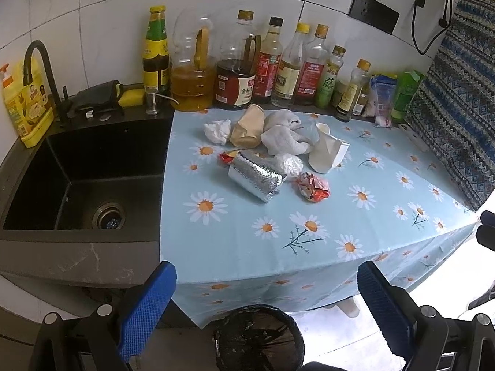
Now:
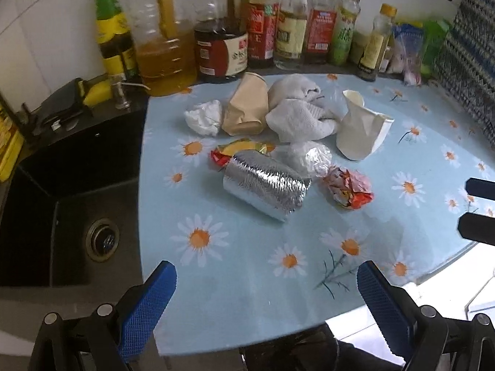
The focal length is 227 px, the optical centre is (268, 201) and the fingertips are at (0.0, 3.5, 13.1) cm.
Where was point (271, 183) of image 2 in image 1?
[260, 171]
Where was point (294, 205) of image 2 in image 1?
[273, 189]
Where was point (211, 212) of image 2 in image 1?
[216, 191]
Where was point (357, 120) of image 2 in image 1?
[323, 143]
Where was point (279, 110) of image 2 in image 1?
[270, 131]
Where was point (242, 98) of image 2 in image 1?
[246, 121]
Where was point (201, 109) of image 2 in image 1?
[217, 124]
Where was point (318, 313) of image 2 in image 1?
[285, 264]
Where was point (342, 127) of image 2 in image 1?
[313, 149]
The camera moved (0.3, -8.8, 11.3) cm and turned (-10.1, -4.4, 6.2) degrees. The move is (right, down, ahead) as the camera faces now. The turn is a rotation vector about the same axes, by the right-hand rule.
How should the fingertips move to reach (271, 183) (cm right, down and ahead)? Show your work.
Same point in image 1: (260, 171)
Lens distortion: small
With the camera's turn undone = (260, 171) rotated by (10.1, 4.4, -6.2) degrees = (272, 129)
Parallax in y = 129 - 183 = -54 px
Pixels from centre = 129 - 201 = -72 px
Depth = (focal length * move down - pixels from centre * move ahead) / parallax = (227 * (-8.8) - (-72) * 11.3) / (-54) = (-1997.6 - (-813.6)) / (-54) = -1184 / (-54) = 21.9 cm
Right of the camera = (x - centre x) * depth / focal length = (271 - 268) * 21.9 / 227 = 0.3 cm
Down from the camera = (y - centre y) * depth / focal length = (183 - 201) * 21.9 / 227 = -1.7 cm
Offset = (right, down, depth) - fingertips = (0.3, -1.7, 21.9) - (0.0, 3.5, 13.1) = (0.3, -5.2, 8.8) cm
Is that point where the fingertips would close? no
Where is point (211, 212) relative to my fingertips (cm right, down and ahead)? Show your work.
Same point in image 1: (216, 191)
Lens distortion: small
With the camera's turn undone = (216, 191) rotated by (10.1, 4.4, -6.2) degrees = (230, 156)
Parallax in y = 156 - 212 = -56 px
Pixels from centre = 156 - 201 = -45 px
Depth = (focal length * move down - pixels from centre * move ahead) / parallax = (227 * (-8.8) - (-45) * 11.3) / (-56) = (-1997.6 - (-508.5)) / (-56) = -1489.1 / (-56) = 26.6 cm
Right of the camera ≈ -6.9 cm
Down from the camera ≈ 1.4 cm
Offset = (right, down, depth) - fingertips = (-6.9, 1.4, 26.6) - (0.0, 3.5, 13.1) = (-6.9, -2.1, 13.5) cm
Is that point where the fingertips would close? no
